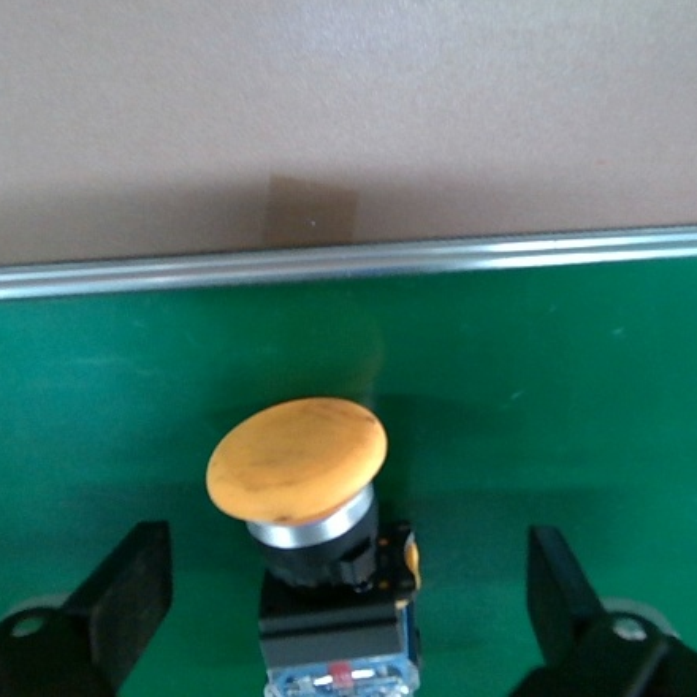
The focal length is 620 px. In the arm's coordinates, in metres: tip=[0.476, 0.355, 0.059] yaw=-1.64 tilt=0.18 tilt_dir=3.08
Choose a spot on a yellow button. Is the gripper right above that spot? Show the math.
Yellow button: at (298, 461)
Spot straight below the gripper: (354, 542)
Offset right in the image: about -0.010 m
Offset up in the image: about 0.034 m
Image right, in the arm's axes = (cos(yaw), sin(yaw)) = (cos(-1.64), sin(-1.64)) = (-0.069, -0.998)
Image up, in the arm's axes = (-sin(yaw), cos(yaw)) = (0.998, -0.069)
Move = offset right * image right + offset up * image up = -0.010 * (-0.069, -0.998) + 0.034 * (0.998, -0.069) = (0.035, 0.008) m
Target = tip + move = (0.476, 0.355) + (0.035, 0.008) = (0.511, 0.363) m
Length of the move = sqrt(0.035^2 + 0.008^2) = 0.036 m
Lined up (within 0.02 m)? 0.036 >= 0.02, so no
